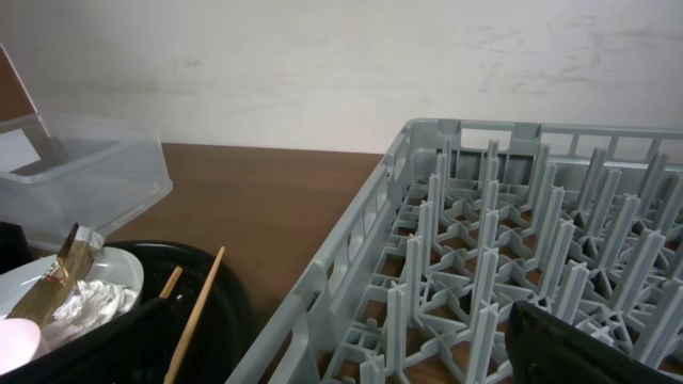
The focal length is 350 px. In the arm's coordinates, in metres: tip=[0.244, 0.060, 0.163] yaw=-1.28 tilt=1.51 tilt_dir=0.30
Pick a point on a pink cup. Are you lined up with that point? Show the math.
Pink cup: pixel (22, 346)
Where the gripper would land if it went straight down: below the picture
Offset right in the picture ~ -0.198 m
Offset up in the picture ~ 0.070 m
Picture right, in the arm's axes = (cos(yaw), sin(yaw)) = (cos(-1.28), sin(-1.28)) = (0.287, -0.958)
Picture up, in the arm's axes = (-sin(yaw), cos(yaw)) = (0.958, 0.287)
Move = offset right * picture right + offset up * picture up = -0.198 * (0.287, -0.958) + 0.070 * (0.958, 0.287) = (0.010, 0.210) m
Goal = tip + move = (0.244, 0.060) + (0.010, 0.210) = (0.254, 0.270) m
Distance to move = sqrt(0.010**2 + 0.210**2) = 0.210 m
Lined up (within 0.02 m)? 0.210 >= 0.02, so no
